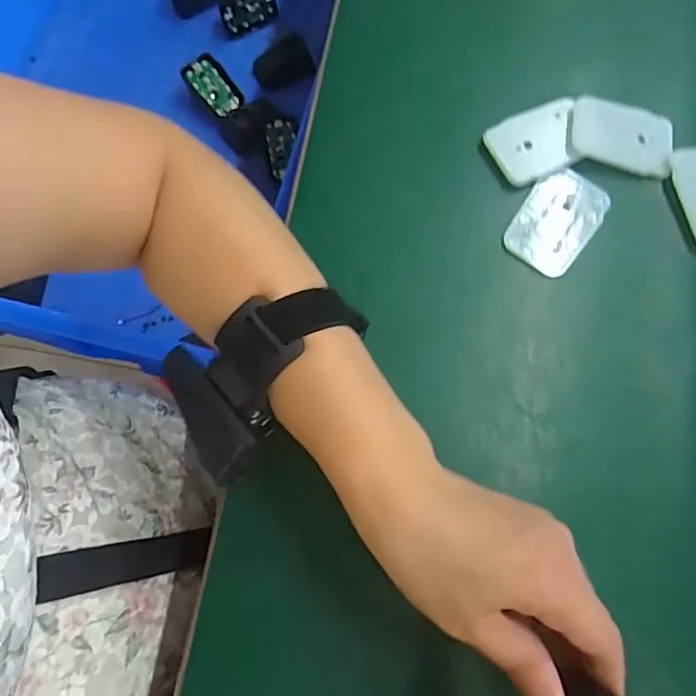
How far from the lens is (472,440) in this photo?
318mm

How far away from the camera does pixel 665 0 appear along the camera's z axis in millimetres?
508

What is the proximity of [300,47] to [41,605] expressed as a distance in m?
0.590

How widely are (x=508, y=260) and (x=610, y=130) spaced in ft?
0.350

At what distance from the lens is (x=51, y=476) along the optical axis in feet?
1.076

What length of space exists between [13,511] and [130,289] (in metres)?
0.424

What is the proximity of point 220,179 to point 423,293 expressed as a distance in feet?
0.466

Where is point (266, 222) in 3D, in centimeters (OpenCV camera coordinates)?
(-4.0, -6.1, 27.0)

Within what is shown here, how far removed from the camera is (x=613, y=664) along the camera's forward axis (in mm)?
221

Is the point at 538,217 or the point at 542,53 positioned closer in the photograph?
the point at 538,217

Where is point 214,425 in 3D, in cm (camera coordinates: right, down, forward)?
(-6.5, 3.8, 27.2)

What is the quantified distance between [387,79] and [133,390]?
0.398 m

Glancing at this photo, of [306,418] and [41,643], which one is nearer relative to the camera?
[306,418]

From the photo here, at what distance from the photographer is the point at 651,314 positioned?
0.326 metres

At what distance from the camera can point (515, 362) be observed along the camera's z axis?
32.4cm

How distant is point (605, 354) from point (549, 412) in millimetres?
48

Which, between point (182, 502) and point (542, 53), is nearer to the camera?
point (182, 502)

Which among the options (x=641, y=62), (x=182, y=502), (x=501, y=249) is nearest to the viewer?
(x=501, y=249)

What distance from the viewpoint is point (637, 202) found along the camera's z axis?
1.129 feet

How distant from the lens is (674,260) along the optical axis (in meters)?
0.334

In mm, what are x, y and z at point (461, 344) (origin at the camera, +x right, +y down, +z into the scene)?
(68, -2, 334)

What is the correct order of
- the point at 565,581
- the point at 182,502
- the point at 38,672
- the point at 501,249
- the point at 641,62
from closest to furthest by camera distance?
the point at 565,581, the point at 38,672, the point at 501,249, the point at 182,502, the point at 641,62

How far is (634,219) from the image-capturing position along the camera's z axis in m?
0.342
